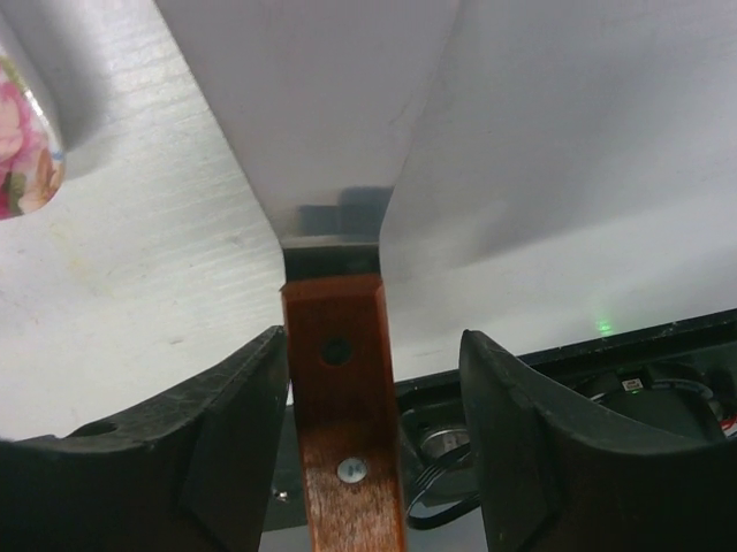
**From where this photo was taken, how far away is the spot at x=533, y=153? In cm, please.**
The image puts the spot at x=533, y=153 at a depth of 13.9 centimeters.

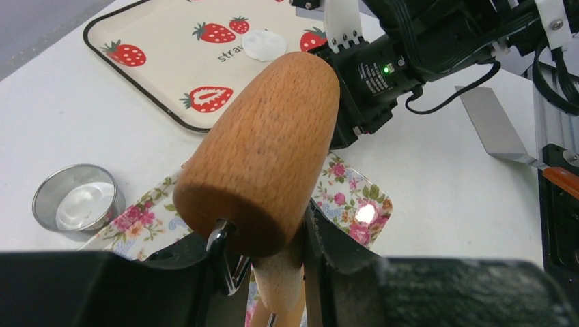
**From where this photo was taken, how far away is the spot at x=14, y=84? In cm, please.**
The image puts the spot at x=14, y=84 at a depth of 36.4 centimeters.

